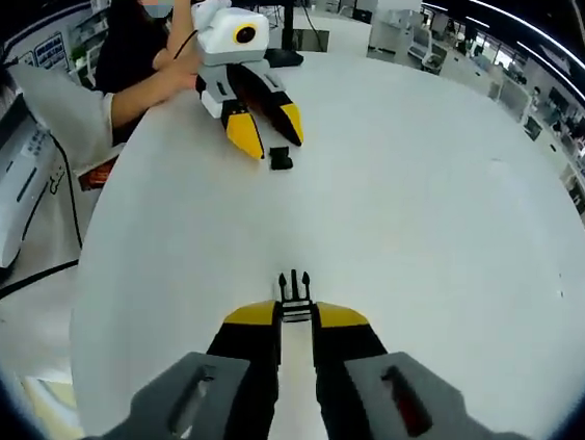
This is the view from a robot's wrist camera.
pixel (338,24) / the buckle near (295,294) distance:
1.95 metres.
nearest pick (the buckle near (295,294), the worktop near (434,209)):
The buckle.
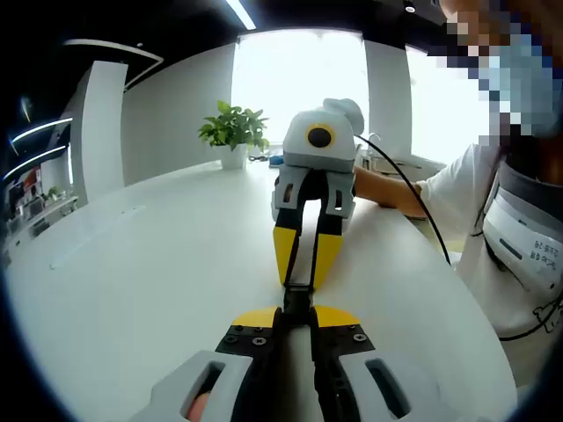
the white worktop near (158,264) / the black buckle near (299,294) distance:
0.16 metres.
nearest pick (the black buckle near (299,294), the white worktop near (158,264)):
The black buckle.
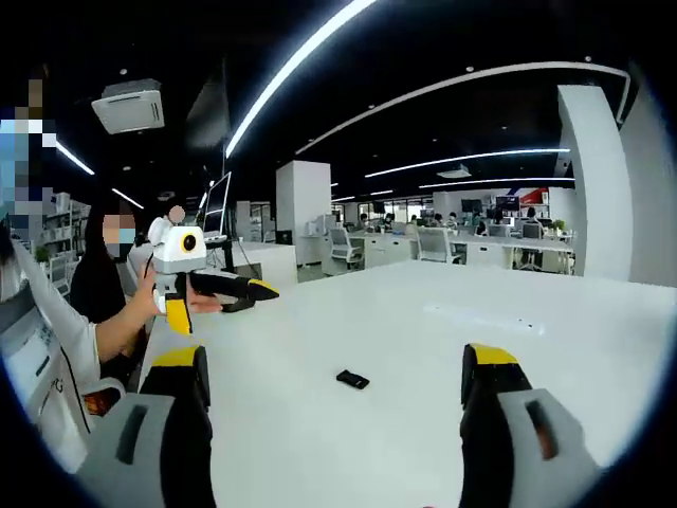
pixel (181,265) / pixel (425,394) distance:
0.35 metres.
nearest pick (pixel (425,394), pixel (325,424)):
Pixel (325,424).
